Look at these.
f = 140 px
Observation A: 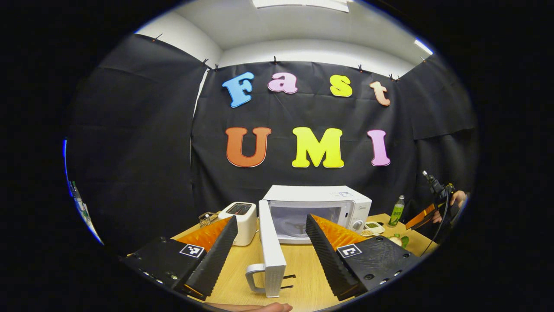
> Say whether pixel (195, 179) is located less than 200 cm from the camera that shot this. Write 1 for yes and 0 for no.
1
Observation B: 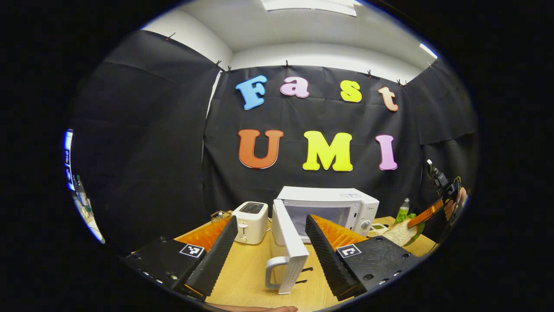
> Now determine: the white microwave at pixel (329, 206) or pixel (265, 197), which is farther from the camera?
Pixel (265, 197).
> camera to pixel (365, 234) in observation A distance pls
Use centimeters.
44.6 cm.
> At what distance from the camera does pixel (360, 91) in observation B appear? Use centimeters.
84.4 cm.
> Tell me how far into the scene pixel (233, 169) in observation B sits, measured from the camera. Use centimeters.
90.9 cm.
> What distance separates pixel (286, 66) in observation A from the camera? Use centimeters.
89.5 cm.
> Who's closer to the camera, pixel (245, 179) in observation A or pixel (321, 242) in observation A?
Pixel (321, 242) in observation A.
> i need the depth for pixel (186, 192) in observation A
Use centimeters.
79.9 cm.
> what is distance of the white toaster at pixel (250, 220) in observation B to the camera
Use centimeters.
44.8 cm.
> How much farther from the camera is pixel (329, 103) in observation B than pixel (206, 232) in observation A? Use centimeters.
79.0 cm.
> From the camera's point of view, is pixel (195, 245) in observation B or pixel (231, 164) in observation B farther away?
Pixel (231, 164) in observation B.
